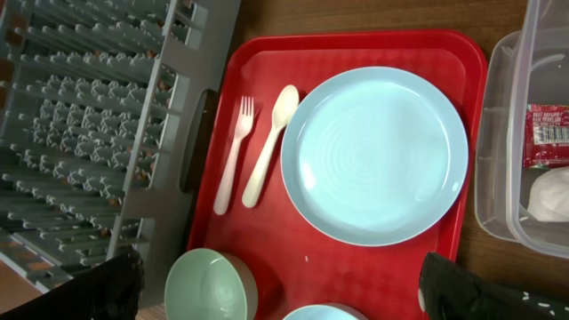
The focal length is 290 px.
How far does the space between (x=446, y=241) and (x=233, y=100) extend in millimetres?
301

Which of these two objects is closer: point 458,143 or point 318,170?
point 458,143

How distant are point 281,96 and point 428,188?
19.5 cm

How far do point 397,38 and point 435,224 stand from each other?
0.196 m

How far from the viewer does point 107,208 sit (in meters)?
0.458

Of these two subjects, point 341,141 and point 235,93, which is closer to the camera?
point 341,141

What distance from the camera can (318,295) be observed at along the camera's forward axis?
0.312 m

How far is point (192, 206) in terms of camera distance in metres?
0.407

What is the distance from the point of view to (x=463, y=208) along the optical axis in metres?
0.256

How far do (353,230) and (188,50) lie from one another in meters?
0.293

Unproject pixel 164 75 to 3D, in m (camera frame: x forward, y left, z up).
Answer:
(0.352, 0.144, 0.103)

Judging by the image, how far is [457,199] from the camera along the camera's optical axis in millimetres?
259

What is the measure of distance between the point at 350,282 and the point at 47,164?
569 mm

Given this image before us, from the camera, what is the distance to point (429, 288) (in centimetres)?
8.9

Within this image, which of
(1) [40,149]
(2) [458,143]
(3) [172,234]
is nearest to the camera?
(2) [458,143]

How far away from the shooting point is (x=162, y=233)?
377mm

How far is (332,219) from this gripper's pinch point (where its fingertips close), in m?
0.226

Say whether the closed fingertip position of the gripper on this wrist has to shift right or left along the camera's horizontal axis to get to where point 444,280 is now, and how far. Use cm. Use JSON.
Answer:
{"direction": "right", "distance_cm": 4.7}

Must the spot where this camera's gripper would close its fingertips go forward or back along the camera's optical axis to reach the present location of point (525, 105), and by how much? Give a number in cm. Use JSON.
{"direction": "forward", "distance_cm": 8.3}

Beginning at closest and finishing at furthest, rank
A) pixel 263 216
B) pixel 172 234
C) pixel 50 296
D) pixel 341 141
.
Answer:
pixel 50 296 → pixel 341 141 → pixel 263 216 → pixel 172 234

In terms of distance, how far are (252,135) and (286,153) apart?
2.54 inches

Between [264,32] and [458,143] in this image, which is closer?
[458,143]

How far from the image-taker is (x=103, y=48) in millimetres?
471

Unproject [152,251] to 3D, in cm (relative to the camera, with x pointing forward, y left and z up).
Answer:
(36.8, 16.6, -11.8)

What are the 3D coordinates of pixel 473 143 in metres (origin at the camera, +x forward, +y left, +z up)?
(0.261, -0.175, 0.014)

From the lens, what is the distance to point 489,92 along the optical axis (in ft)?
0.863

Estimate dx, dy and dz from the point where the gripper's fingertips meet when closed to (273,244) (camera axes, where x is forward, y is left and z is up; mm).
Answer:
(249, 10, -66)
